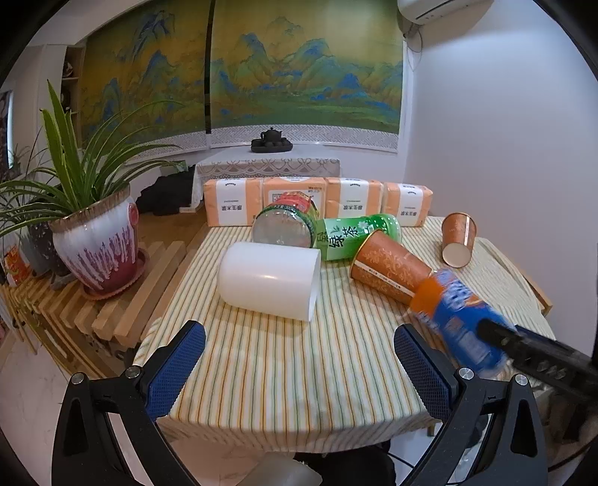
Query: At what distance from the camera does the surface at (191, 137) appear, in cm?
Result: Estimated at 146.4 cm.
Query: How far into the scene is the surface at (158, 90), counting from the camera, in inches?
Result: Maybe 47.4 in.
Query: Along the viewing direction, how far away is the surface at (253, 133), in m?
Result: Depth: 1.521 m.
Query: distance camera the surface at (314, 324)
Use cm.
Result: Roughly 23.6 cm from the viewpoint.
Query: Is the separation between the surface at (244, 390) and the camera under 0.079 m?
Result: no
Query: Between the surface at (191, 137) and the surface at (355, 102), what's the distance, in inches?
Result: About 50.2 in apart.
